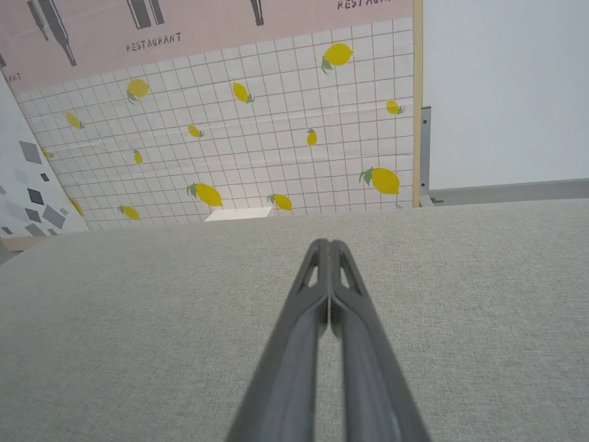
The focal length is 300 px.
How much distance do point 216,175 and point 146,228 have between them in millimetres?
461

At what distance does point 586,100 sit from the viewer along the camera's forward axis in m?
0.73

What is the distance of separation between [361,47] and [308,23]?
129mm

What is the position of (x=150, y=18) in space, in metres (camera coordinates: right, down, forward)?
(-0.349, -0.491, 0.741)

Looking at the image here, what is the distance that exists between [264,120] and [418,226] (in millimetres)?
580

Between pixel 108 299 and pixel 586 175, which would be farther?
pixel 586 175

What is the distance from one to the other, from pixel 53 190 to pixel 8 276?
2.642ft

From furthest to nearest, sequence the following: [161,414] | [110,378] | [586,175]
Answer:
[586,175]
[110,378]
[161,414]

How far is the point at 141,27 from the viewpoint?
0.76 m

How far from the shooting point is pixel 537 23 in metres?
0.68

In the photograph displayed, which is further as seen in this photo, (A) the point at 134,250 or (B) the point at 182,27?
(B) the point at 182,27

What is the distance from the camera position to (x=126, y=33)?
30.30 inches

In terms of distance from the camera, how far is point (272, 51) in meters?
0.72

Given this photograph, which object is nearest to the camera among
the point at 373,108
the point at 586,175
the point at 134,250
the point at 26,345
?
the point at 26,345

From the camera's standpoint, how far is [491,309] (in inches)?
9.04

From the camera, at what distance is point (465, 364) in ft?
0.65

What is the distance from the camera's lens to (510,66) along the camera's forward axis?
0.74m

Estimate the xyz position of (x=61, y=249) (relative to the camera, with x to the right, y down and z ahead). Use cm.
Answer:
(-35.6, 4.4, 47.9)

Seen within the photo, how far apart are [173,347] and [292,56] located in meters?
0.68

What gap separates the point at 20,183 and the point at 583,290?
1501mm

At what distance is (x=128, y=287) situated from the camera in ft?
1.12

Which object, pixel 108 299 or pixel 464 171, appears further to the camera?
pixel 464 171

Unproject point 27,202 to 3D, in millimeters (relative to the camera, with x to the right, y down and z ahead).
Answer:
(-973, -69, 1141)
